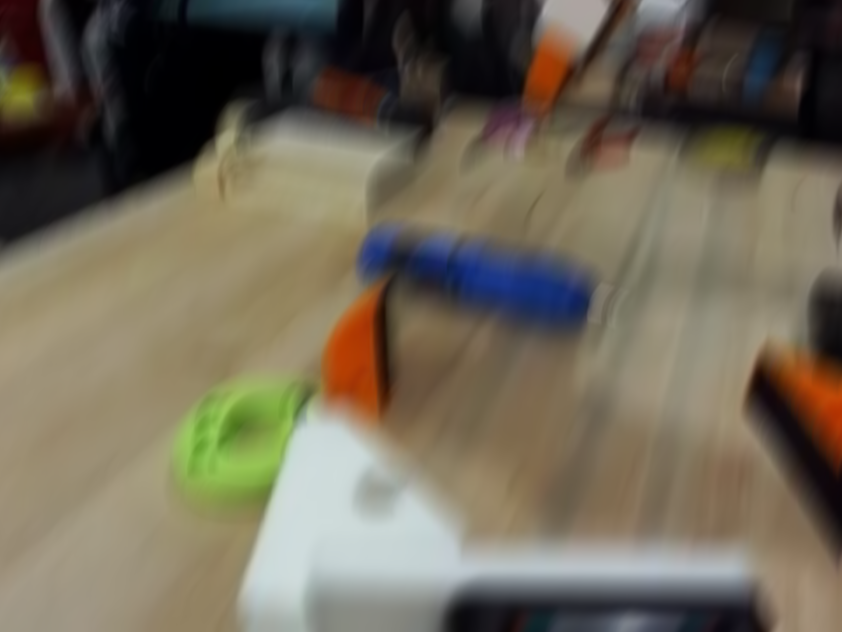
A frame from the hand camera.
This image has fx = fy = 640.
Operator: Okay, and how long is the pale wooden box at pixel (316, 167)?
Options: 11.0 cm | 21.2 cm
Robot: 21.2 cm
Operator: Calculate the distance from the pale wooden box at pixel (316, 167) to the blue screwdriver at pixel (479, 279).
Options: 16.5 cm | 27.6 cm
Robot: 27.6 cm
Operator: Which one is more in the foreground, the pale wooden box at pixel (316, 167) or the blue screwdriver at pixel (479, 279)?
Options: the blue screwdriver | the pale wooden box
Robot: the blue screwdriver
